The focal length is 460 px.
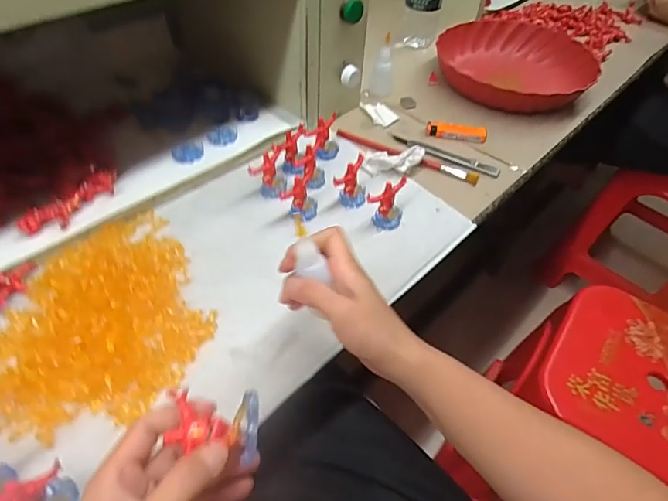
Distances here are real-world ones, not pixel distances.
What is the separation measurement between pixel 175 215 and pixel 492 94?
48.0 centimetres

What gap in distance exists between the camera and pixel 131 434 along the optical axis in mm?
249

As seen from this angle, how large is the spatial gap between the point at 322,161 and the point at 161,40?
13.59 inches

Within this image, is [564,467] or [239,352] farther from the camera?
[239,352]

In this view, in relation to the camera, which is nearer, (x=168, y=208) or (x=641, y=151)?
(x=168, y=208)

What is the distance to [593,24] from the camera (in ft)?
2.985

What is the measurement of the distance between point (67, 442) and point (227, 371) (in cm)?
12.6

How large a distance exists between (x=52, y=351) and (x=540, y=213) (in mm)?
1259

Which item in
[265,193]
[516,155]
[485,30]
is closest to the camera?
[265,193]

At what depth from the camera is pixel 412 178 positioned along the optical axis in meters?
0.573

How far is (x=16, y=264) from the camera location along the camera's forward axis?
43.7 centimetres

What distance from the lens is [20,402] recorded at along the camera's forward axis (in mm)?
358

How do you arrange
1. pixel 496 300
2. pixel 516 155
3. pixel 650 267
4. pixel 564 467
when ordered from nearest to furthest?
1. pixel 564 467
2. pixel 516 155
3. pixel 496 300
4. pixel 650 267

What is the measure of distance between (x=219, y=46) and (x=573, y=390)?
75.3cm

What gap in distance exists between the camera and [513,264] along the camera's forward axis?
4.310 feet

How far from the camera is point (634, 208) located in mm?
1472

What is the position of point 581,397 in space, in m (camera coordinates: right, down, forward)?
(0.349, 0.208, 0.649)

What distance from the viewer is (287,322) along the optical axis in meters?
0.423

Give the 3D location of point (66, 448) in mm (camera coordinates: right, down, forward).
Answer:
(-200, 148, 343)

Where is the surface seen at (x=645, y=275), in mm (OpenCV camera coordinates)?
(1028, 83, 1514)

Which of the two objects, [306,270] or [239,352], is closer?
[306,270]

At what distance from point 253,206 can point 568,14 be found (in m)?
0.803

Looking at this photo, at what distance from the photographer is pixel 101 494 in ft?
0.731
